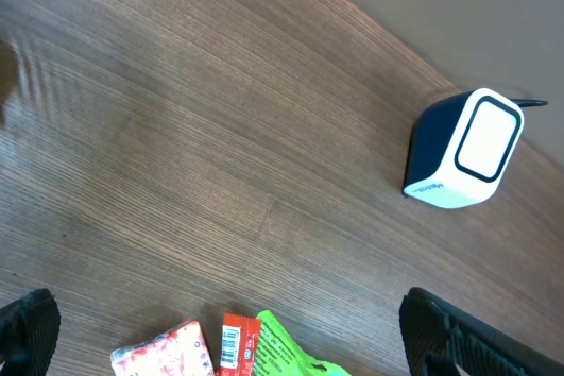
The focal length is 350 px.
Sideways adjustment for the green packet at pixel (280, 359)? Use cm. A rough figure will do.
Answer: Right by 4 cm.
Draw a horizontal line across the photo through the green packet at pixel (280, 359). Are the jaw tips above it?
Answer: Yes.
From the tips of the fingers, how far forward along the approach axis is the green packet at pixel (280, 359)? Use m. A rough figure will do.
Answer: 0.14 m.
